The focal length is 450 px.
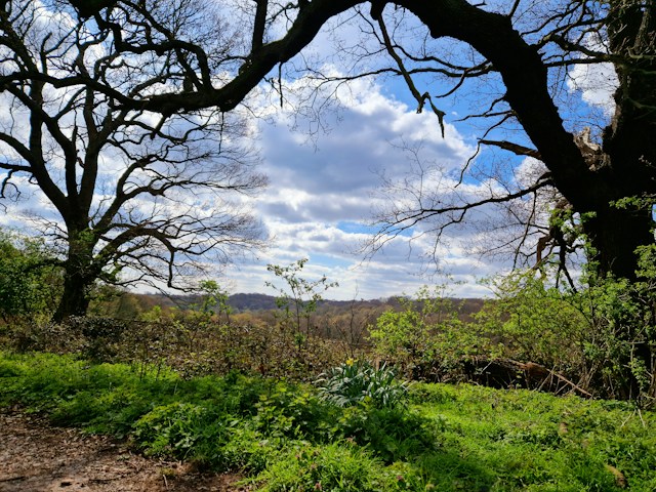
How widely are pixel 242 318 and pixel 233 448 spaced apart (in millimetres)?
7778

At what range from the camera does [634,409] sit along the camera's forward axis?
17.8 ft

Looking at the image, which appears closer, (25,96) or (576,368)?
(576,368)

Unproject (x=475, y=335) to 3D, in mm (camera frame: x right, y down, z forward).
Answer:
(2646, 1613, 8016)

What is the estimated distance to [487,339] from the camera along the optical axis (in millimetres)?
7953

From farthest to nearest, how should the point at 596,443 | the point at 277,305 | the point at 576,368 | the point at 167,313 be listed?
the point at 167,313 > the point at 277,305 > the point at 576,368 > the point at 596,443

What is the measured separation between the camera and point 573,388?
7.06m

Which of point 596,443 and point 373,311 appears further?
point 373,311

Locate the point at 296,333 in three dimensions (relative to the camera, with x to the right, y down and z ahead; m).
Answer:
(-0.64, 1.80, 9.17)

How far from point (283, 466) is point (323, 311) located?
6.99 meters

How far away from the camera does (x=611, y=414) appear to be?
4793 mm

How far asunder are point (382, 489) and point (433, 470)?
1.58ft

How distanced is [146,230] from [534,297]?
37.8ft

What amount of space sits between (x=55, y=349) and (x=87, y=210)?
20.1ft

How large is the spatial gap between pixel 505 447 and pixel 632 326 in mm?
3336

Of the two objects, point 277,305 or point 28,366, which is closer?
point 28,366

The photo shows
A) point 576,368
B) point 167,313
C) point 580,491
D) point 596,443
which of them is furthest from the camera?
point 167,313

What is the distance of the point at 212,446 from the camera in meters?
3.86

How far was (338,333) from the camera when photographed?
10016mm

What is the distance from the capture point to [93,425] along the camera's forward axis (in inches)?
182

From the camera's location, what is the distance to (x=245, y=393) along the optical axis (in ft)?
15.9

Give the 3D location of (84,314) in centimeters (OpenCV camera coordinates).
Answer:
(-695, 195, 1273)

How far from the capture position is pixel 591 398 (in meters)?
6.52
